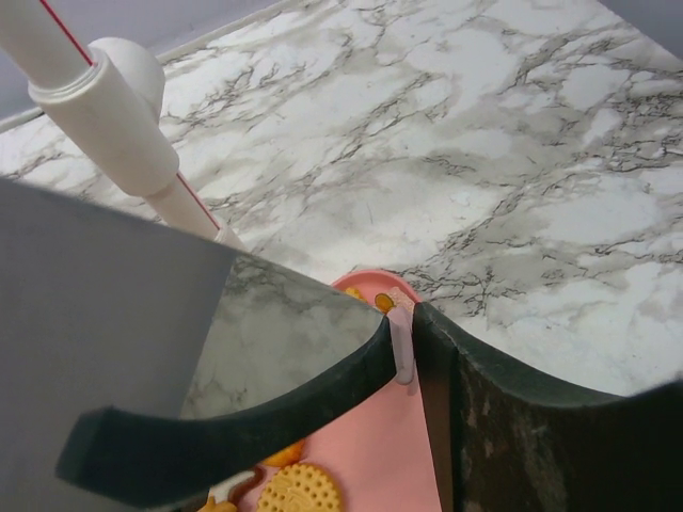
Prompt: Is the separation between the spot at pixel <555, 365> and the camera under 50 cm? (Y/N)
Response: Y.

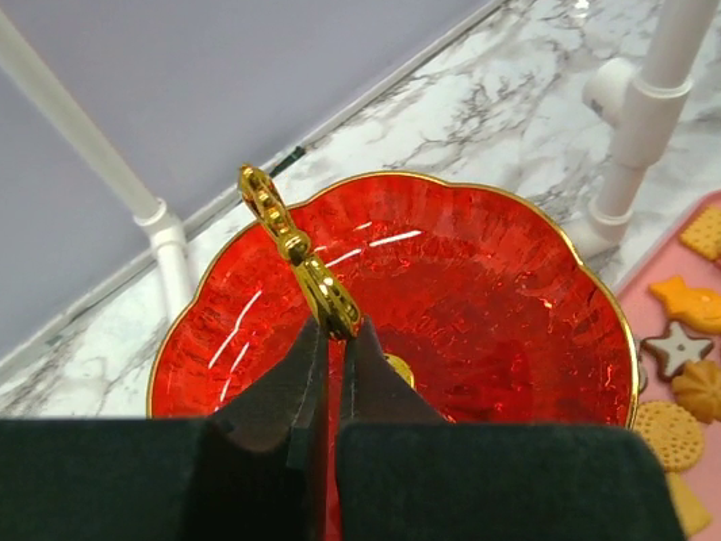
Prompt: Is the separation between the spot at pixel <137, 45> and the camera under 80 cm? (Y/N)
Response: Y.

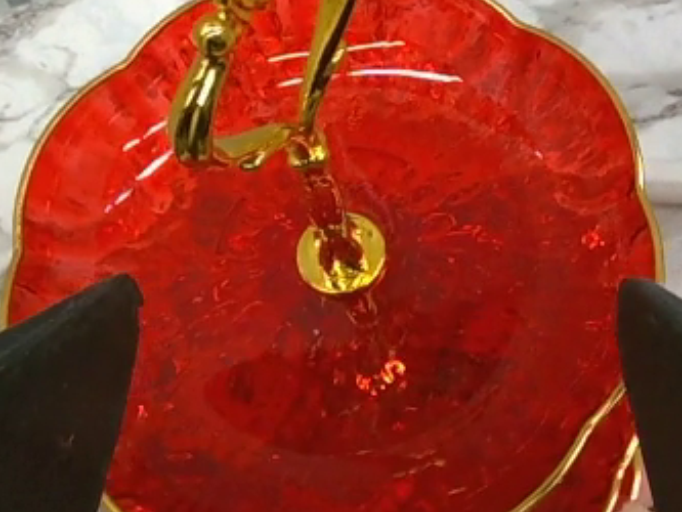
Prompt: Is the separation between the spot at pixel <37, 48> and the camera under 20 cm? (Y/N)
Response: N.

